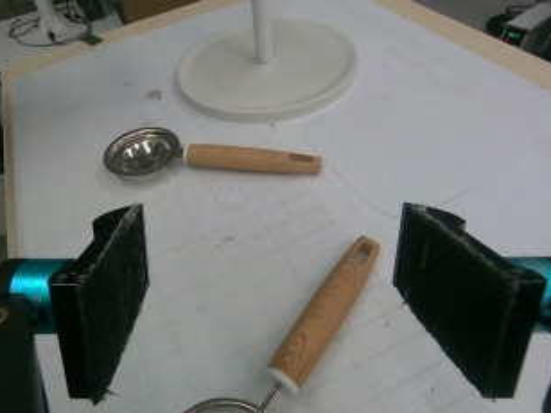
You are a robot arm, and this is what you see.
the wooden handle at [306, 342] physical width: 2 cm
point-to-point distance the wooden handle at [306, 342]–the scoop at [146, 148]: 25 cm
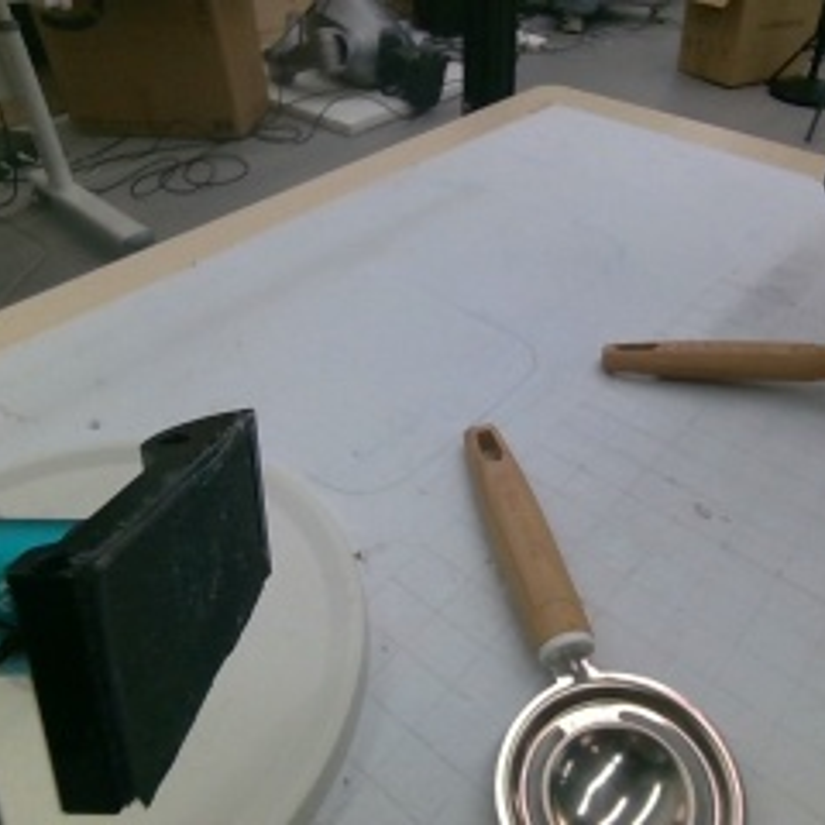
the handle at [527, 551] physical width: 2 cm
